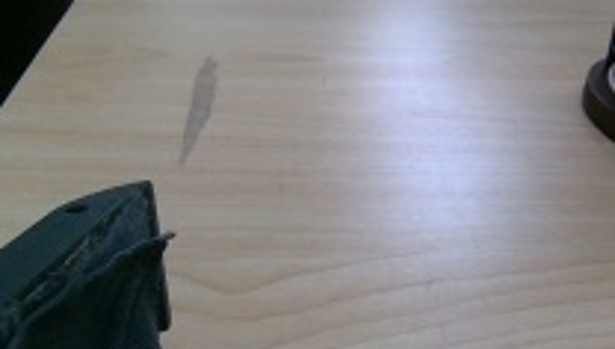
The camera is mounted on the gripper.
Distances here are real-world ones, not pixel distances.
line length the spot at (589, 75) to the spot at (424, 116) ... 88 millimeters
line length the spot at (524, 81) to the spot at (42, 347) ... 288 millimeters
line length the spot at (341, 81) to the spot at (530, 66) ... 105 millimeters
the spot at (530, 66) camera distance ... 329 millimeters
